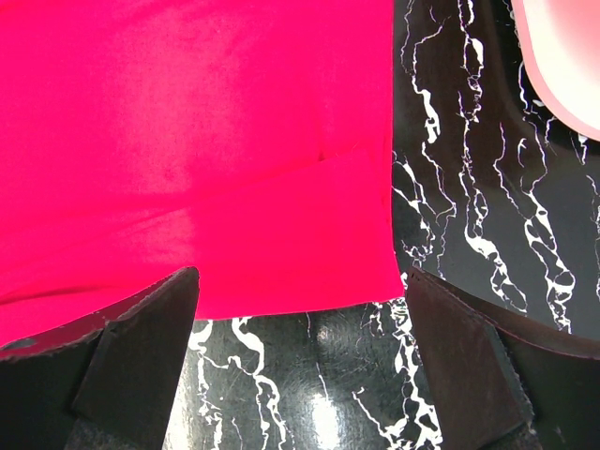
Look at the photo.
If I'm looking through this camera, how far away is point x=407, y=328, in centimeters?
around 31.9 cm
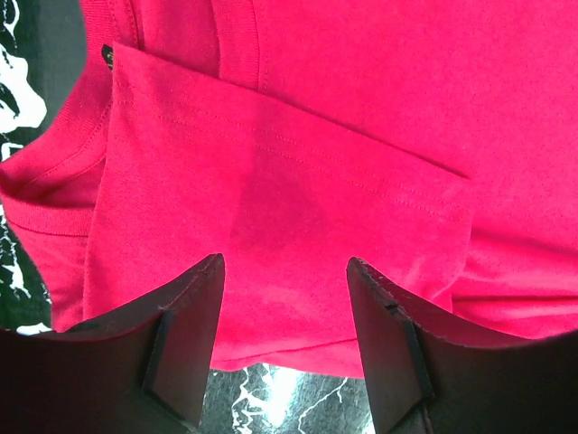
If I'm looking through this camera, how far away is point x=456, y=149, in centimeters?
around 16.2 cm
